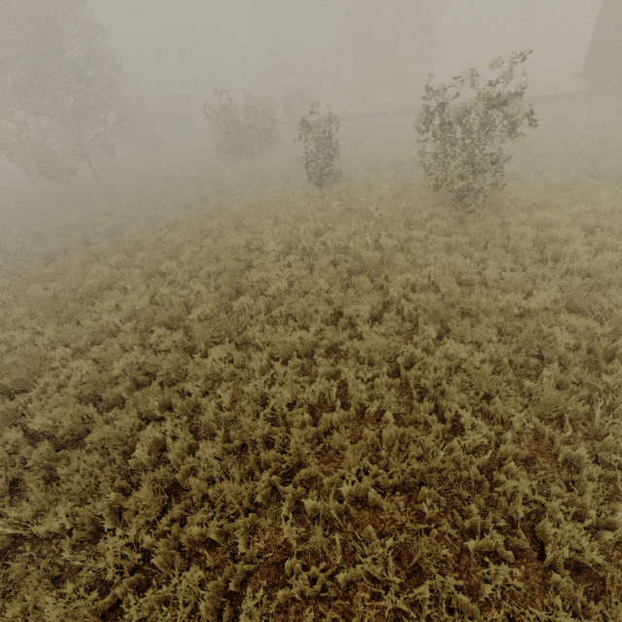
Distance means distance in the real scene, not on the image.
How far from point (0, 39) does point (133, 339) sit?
28.9 m

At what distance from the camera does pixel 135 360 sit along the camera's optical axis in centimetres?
658

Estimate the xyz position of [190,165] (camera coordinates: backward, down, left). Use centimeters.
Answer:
(-2519, -1177, 980)

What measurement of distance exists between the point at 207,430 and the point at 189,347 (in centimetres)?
266

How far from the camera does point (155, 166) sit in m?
28.4

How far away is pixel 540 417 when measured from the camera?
4.70 meters

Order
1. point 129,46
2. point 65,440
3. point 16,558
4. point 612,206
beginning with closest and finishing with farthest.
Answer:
point 16,558, point 65,440, point 612,206, point 129,46

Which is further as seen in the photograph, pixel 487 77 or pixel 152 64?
pixel 152 64

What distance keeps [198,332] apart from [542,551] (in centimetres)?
660

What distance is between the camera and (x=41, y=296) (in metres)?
10.3

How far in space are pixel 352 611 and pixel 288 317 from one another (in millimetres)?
5344

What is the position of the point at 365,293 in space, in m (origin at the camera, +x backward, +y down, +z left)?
(-6.92, -0.38, -1.22)

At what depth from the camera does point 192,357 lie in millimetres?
7148

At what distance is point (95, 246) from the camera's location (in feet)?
42.4

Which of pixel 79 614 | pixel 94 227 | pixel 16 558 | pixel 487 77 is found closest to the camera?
pixel 79 614

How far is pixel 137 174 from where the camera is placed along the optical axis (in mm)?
27172

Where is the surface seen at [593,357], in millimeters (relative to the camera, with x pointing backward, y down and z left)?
(-5223, 775, -4741)

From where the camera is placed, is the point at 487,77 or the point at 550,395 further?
the point at 487,77

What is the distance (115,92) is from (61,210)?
47.4 feet

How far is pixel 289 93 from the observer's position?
29.0 m

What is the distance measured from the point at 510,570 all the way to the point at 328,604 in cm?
203

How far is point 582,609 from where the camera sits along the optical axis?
120 inches

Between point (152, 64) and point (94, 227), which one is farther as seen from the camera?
point (152, 64)
